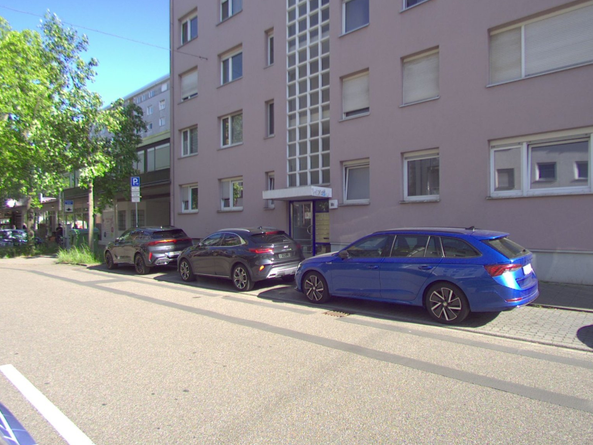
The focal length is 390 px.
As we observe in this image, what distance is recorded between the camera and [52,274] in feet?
46.9

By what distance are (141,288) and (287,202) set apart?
6087 mm

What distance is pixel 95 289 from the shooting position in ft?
33.2

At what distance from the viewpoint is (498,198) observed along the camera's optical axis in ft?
30.9

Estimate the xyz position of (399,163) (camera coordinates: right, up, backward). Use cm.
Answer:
(302, 169, -1128)

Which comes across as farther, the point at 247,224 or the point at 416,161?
the point at 247,224

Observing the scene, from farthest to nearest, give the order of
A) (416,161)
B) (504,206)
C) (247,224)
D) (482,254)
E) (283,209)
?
(247,224) → (283,209) → (416,161) → (504,206) → (482,254)

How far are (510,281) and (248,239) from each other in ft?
19.4

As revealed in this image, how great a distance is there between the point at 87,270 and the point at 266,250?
33.7 ft

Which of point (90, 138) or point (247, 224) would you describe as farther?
point (90, 138)

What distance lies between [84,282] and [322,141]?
345 inches

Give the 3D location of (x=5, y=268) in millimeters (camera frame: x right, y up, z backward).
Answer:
(-12410, -1889, -16694)

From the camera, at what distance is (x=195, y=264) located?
1095 centimetres

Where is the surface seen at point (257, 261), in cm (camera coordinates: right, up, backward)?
(-92, -90, -908)

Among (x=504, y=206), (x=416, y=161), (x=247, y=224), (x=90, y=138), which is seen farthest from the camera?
(x=90, y=138)

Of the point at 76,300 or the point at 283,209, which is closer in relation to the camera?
the point at 76,300

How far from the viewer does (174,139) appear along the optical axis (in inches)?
788

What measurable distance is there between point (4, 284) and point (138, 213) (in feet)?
58.4

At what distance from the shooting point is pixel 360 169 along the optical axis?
1275cm

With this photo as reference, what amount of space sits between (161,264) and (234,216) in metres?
4.56

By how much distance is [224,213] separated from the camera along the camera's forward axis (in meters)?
17.0

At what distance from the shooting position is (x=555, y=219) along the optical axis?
28.3 ft

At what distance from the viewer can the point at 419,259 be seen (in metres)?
6.26
